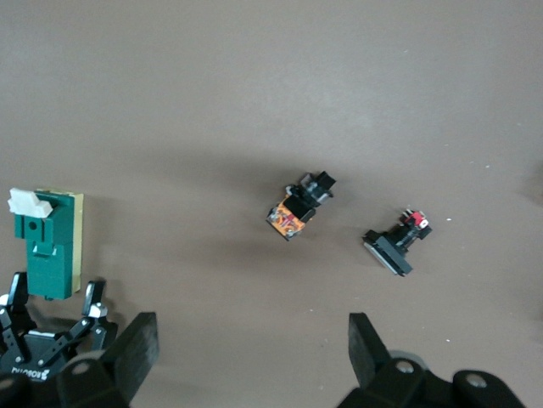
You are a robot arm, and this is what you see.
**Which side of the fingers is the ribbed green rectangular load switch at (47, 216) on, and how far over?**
21.9 centimetres to the left.

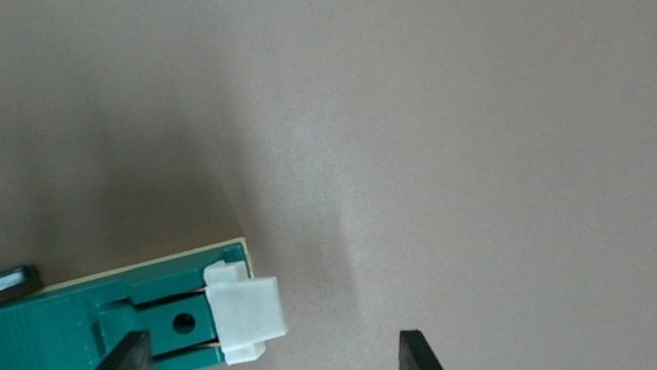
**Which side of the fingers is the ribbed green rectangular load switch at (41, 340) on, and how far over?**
10.0 centimetres to the left.

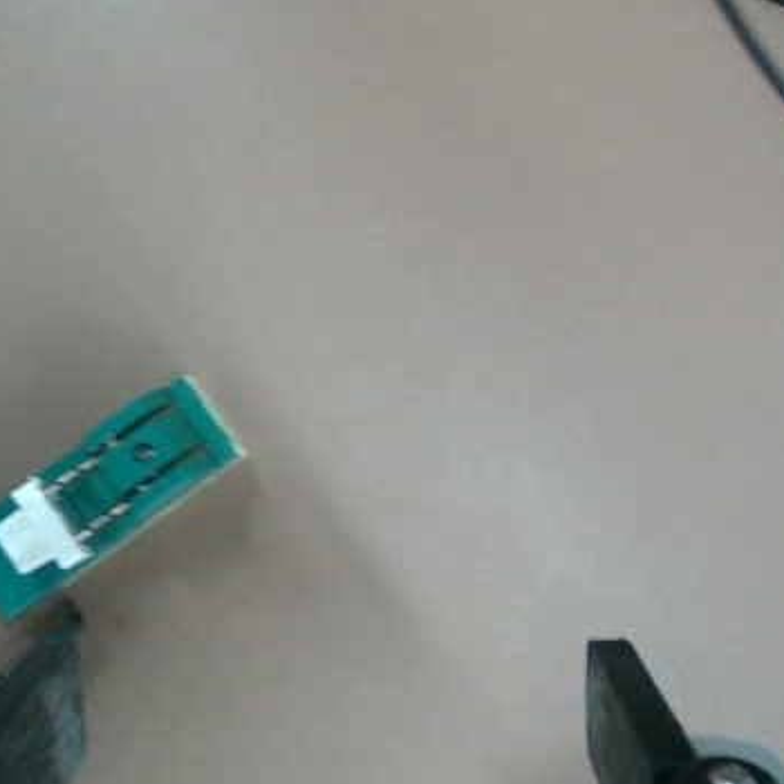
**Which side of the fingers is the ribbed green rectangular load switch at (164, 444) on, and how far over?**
8.0 centimetres to the left.

